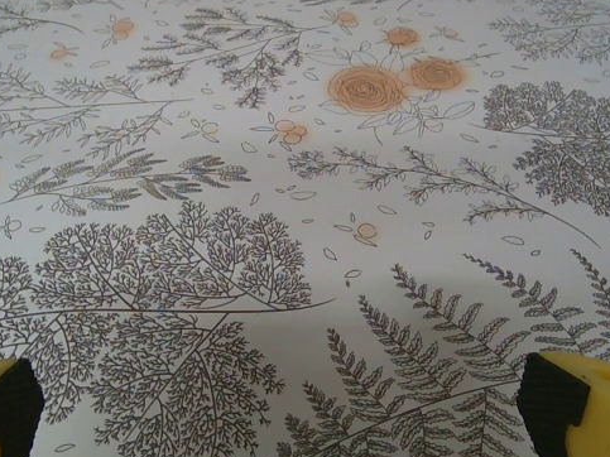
What is the separation between the fingertips and the sheet seen at (x=278, y=203)?
12.4 cm.
